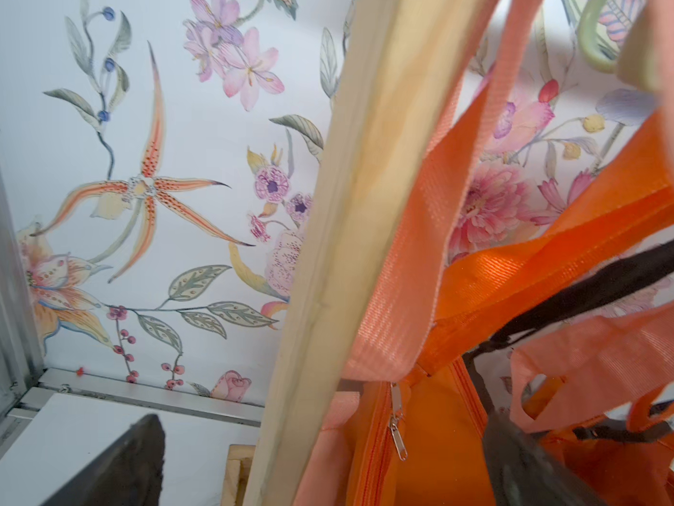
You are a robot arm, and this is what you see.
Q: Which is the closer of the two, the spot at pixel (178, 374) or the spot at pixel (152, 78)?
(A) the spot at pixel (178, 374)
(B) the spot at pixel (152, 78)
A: B
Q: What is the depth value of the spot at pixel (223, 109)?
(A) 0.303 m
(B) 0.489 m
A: A
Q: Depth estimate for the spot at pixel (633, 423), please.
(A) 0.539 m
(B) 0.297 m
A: B
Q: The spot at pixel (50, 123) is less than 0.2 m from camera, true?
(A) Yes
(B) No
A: B
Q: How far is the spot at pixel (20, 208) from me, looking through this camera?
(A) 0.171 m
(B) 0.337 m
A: B
